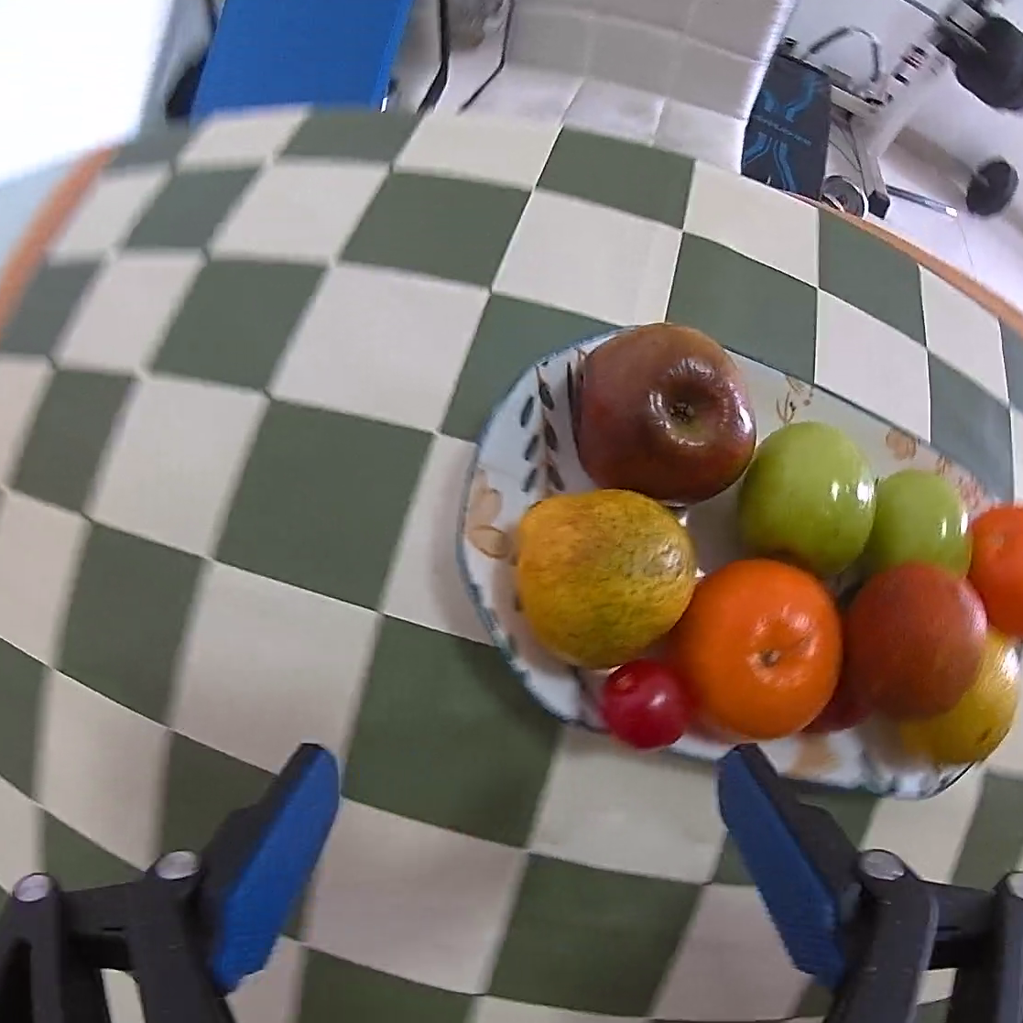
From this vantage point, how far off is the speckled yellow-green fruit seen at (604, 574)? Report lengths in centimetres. That's 15.8 centimetres.
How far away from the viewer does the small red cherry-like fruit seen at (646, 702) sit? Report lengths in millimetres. Maybe 170 millimetres.
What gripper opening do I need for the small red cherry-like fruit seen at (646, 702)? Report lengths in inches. My estimate is 1.1 inches.
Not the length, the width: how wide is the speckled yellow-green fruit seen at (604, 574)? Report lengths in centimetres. Something like 5.7 centimetres.
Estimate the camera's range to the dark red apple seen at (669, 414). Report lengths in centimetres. Maybe 16.4 centimetres.
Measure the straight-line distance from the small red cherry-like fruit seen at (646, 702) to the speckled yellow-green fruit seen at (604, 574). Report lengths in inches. Straight line: 1.7 inches.
